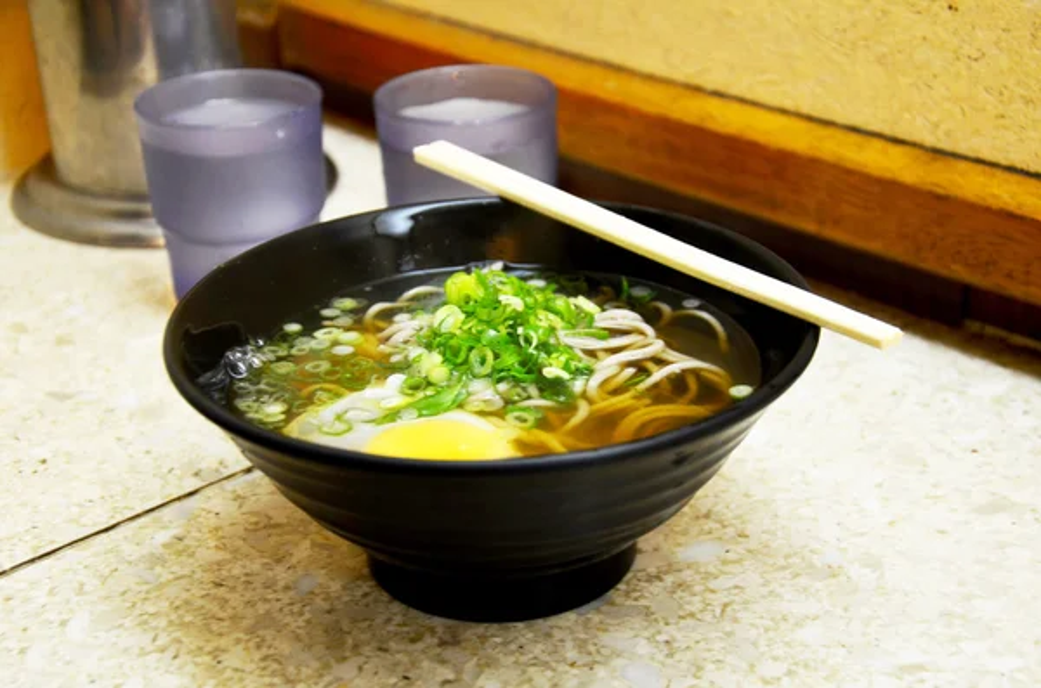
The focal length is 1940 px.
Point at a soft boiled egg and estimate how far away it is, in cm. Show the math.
Position in the image: (403, 434)
Endpoints: (294, 421), (512, 442)
Size in pixels = √((512 - 294)² + (442 - 421)²) = 219 px
Real size ≈ 6.3 cm
Depth = focal length × real size / size in pixels = 1940 × 6.3 / 219 = 55.8 cm
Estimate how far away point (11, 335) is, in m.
0.76
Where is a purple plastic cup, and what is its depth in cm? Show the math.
Position in the image: (229, 163)
Endpoints: (174, 290), (273, 71)
Size in pixels = √((273 - 174)² + (290 - 71)²) = 240 px
Real size ≈ 9.4 cm
Depth = focal length × real size / size in pixels = 1940 × 9.4 / 240 = 76.0 cm
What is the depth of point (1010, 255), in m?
0.70
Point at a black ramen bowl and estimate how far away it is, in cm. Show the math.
Position in the image: (477, 501)
Endpoints: (165, 350), (722, 460)
Size in pixels = √((722 - 165)² + (460 - 350)²) = 568 px
Real size ≈ 15.4 cm
Depth = focal length × real size / size in pixels = 1940 × 15.4 / 568 = 52.6 cm
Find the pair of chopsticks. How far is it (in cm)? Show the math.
Position in the image: (653, 241)
Endpoints: (417, 148), (896, 342)
Size in pixels = √((896 - 417)² + (342 - 148)²) = 517 px
Real size ≈ 15.6 cm
Depth = focal length × real size / size in pixels = 1940 × 15.6 / 517 = 58.5 cm
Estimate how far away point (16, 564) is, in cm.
60.7
